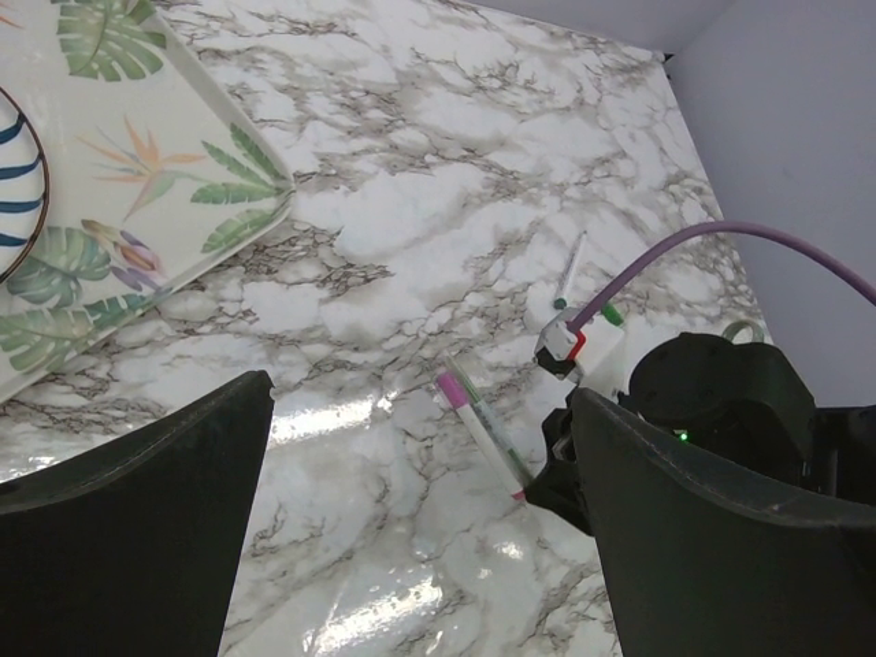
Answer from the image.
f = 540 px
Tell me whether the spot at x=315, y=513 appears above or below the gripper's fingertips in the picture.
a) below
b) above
a
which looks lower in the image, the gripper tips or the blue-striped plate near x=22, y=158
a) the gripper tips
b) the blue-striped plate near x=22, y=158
a
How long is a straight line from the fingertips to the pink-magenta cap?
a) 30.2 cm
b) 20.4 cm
a
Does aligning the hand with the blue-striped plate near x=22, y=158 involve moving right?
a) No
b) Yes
a
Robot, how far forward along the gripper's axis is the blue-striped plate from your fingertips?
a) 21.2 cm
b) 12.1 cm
a
